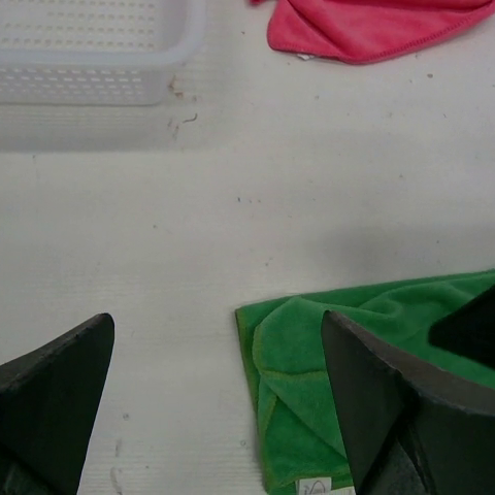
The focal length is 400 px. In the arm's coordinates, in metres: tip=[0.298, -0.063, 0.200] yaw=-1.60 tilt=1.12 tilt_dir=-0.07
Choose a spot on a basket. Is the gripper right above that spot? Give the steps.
Basket: pixel (56, 52)
Spot straight below the gripper: (209, 343)
Error right in the image ≈ -0.107 m
Error up in the image ≈ 0.183 m
Image right, in the arm's axes = (cos(yaw), sin(yaw)) = (cos(-1.60), sin(-1.60)) = (-0.029, -1.000)
Image up, in the arm's axes = (-sin(yaw), cos(yaw)) = (1.000, -0.029)
Move = error right * image right + error up * image up = -0.107 * (-0.029, -1.000) + 0.183 * (1.000, -0.029) = (0.186, 0.102) m
New position = tip + move = (0.298, -0.063) + (0.186, 0.102) = (0.484, 0.039) m
Distance to move = sqrt(0.186^2 + 0.102^2) = 0.212 m
Lined up (within 0.02 m)? 0.212 >= 0.02, so no
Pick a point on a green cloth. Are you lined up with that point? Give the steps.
Green cloth: pixel (301, 448)
Spot straight below the gripper: (209, 343)
Error right in the image ≈ 0.071 m
Error up in the image ≈ -0.079 m
Image right, in the arm's axes = (cos(yaw), sin(yaw)) = (cos(-1.60), sin(-1.60)) = (-0.029, -1.000)
Image up, in the arm's axes = (-sin(yaw), cos(yaw)) = (1.000, -0.029)
Move = error right * image right + error up * image up = 0.071 * (-0.029, -1.000) + (-0.079) * (1.000, -0.029) = (-0.081, -0.069) m
New position = tip + move = (0.298, -0.063) + (-0.081, -0.069) = (0.217, -0.132) m
Distance to move = sqrt((-0.081)^2 + (-0.069)^2) = 0.106 m
Lined up (within 0.02 m)? 0.106 >= 0.02, so no
